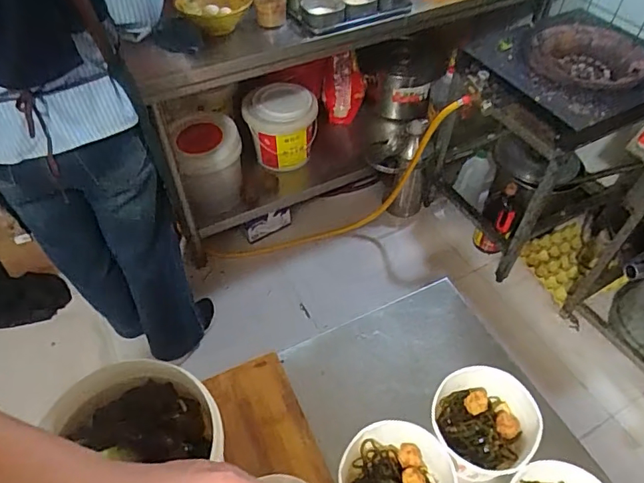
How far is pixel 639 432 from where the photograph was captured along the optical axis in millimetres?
1429

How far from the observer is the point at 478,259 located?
69.34 inches

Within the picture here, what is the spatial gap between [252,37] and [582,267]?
1359 millimetres

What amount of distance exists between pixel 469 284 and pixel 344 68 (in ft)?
2.99

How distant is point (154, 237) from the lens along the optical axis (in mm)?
1191

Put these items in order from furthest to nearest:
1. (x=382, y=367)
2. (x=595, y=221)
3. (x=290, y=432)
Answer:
(x=595, y=221), (x=382, y=367), (x=290, y=432)

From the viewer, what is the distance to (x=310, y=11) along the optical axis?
4.205 feet

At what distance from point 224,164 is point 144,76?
1.392 ft

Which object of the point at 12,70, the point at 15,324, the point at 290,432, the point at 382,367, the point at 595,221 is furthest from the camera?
the point at 595,221

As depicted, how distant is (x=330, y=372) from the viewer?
682mm

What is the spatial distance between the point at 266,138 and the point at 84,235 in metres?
0.75

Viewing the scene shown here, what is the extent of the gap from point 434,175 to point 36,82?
4.447 ft

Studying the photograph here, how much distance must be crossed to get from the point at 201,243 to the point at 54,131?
33.32 inches

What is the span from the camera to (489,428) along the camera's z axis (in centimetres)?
57.0

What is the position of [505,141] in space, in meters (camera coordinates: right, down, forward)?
(0.678, -0.369, 1.810)

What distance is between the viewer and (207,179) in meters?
1.54

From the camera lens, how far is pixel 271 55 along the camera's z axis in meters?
1.22

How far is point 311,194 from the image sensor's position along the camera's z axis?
180.5cm

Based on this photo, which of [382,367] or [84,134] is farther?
[84,134]

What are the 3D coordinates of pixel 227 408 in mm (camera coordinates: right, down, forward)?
(-121, 214, 629)

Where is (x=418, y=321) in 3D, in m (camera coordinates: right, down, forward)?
(0.143, 0.118, 0.728)

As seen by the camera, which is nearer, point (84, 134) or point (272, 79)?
point (84, 134)

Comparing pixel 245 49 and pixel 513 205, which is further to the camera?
pixel 513 205
